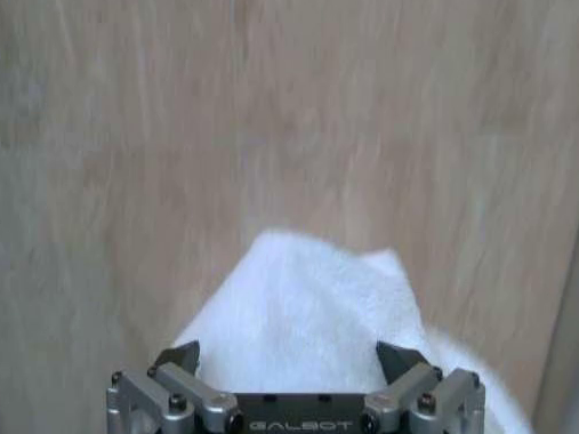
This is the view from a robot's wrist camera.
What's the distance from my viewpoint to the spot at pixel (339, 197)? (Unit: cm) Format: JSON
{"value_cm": 28.2}

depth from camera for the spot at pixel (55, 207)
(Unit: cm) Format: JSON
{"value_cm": 26.8}

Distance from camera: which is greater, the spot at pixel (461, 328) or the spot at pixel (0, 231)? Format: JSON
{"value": "spot at pixel (461, 328)"}

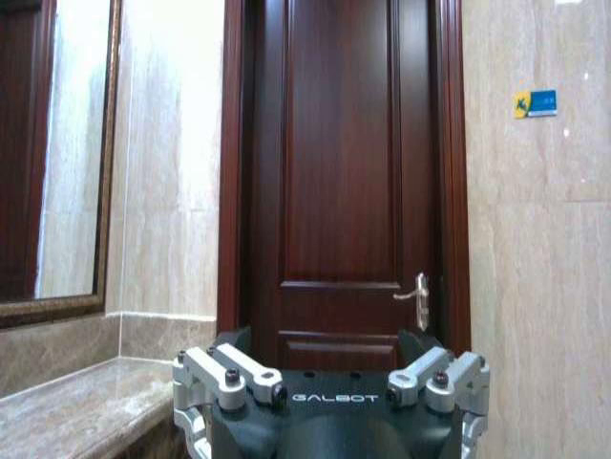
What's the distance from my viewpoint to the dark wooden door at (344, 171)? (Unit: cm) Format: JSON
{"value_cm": 118.2}

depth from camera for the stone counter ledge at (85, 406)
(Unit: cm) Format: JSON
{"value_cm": 73.8}

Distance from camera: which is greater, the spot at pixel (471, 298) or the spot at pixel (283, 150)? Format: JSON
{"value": "spot at pixel (283, 150)"}

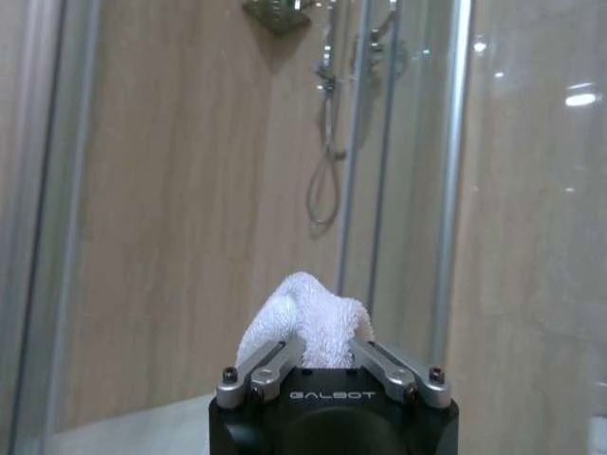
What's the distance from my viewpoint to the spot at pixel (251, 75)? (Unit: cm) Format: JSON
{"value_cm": 117.6}

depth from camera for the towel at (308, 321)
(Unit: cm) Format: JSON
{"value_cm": 18.0}

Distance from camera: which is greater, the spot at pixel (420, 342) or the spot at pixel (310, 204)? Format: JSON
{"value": "spot at pixel (310, 204)"}

